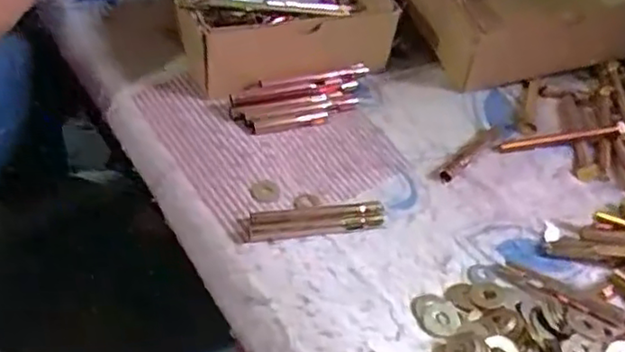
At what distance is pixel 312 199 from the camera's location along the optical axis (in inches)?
20.74

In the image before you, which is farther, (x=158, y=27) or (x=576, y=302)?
(x=158, y=27)

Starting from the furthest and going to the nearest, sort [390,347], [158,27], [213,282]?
[158,27] > [213,282] > [390,347]

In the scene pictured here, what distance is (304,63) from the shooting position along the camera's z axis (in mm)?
601

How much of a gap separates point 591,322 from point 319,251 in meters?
0.190

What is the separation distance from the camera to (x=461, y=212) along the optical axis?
1.746ft

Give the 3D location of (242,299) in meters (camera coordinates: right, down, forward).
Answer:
(-0.049, 0.086, 0.465)

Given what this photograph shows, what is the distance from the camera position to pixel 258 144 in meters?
0.557

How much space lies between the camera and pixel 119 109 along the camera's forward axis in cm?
58.7

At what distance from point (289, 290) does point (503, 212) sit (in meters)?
0.191

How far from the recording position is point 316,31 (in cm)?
57.7

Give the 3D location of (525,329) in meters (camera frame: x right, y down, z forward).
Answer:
(0.140, 0.101, 0.445)

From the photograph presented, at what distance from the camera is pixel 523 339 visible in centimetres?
43.7

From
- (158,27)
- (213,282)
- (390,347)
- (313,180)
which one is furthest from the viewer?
(158,27)

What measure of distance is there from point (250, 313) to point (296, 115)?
0.194 m

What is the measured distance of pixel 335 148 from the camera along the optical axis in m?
0.564

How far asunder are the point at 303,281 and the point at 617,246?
23.4 centimetres

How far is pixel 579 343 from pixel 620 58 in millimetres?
335

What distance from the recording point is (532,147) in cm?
58.8

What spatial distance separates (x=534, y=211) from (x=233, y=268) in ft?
0.803

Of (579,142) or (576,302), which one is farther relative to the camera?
(579,142)

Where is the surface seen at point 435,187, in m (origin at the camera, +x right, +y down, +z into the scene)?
(0.101, 0.010, 0.553)

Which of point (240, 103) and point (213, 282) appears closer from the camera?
point (213, 282)
